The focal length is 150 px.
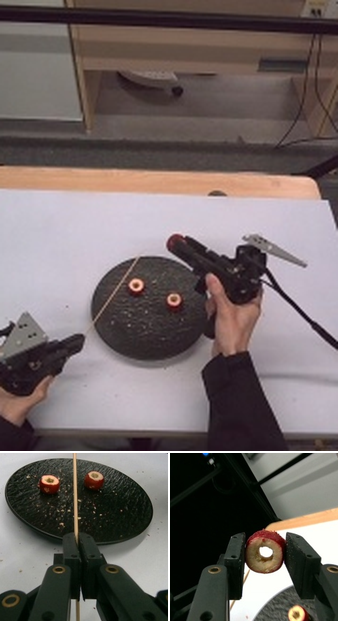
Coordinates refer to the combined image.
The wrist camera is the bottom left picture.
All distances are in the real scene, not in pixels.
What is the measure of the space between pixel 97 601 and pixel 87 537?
0.039 meters

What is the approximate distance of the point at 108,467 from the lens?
0.953 ft

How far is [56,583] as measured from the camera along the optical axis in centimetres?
6.1

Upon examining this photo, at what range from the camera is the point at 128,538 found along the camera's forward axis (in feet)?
0.569

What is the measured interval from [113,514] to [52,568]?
0.534ft

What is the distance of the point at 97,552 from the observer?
8.2 centimetres

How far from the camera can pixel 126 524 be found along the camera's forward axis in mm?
200

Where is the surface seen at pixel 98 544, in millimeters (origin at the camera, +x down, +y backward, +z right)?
(7, -159, 15)

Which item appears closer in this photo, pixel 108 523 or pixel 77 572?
pixel 77 572

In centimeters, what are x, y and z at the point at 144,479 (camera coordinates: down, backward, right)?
(-12.1, -33.9, 12.5)

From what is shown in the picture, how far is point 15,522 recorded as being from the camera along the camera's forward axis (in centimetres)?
18.3

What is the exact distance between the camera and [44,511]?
0.625 feet

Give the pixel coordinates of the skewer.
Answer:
(75,495)

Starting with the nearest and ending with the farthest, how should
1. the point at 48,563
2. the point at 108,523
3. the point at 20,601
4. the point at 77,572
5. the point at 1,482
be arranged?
the point at 20,601, the point at 77,572, the point at 48,563, the point at 108,523, the point at 1,482

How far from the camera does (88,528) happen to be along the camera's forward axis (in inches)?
7.30

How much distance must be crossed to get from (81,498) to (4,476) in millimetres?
145

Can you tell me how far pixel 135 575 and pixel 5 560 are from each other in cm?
13.7

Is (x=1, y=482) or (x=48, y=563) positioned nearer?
(x=48, y=563)
